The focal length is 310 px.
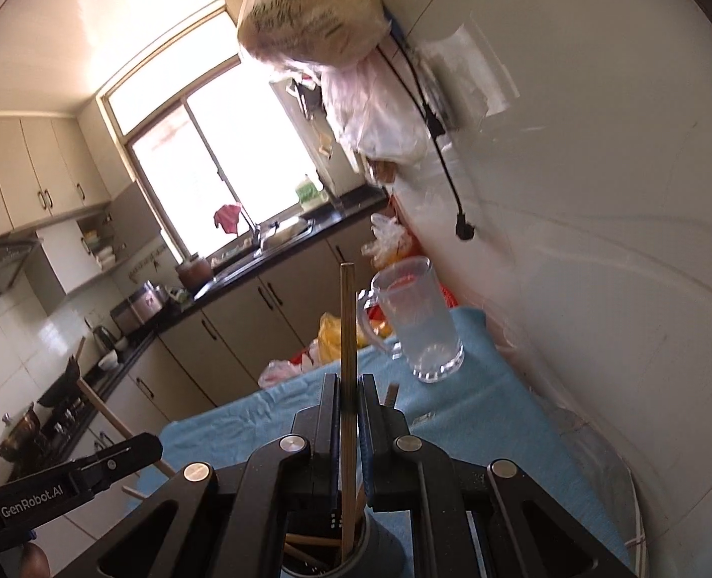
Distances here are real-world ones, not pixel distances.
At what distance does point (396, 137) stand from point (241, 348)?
137.0 cm

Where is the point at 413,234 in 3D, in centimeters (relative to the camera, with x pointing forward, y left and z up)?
(120.3, -22.8, 21.6)

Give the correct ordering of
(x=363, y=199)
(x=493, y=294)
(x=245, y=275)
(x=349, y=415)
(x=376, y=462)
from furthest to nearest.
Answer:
(x=363, y=199)
(x=245, y=275)
(x=493, y=294)
(x=349, y=415)
(x=376, y=462)

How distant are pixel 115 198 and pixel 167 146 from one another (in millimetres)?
527

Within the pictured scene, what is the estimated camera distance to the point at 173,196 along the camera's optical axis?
1.810 metres

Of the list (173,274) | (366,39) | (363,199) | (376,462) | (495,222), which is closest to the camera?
(376,462)

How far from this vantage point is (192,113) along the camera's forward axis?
1613mm

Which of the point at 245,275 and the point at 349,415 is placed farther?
the point at 245,275

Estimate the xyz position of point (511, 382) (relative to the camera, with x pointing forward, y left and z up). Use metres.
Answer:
(0.328, -0.190, -0.111)

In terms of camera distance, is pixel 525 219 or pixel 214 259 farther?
pixel 214 259

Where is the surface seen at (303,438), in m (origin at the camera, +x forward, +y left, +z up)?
(0.078, 0.014, -0.041)

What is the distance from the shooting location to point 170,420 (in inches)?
49.52

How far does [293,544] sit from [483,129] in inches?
19.53

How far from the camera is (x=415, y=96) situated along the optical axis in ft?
1.480

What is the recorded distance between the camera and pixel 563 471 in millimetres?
200

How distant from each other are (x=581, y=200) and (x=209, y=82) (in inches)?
87.01

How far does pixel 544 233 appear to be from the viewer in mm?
332

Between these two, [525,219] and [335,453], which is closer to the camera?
[335,453]

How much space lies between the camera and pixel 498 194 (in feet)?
1.329

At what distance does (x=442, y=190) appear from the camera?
0.634 metres

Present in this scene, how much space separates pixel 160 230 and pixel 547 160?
2176mm

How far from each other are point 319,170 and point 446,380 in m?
1.641

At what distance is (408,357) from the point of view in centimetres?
41.6
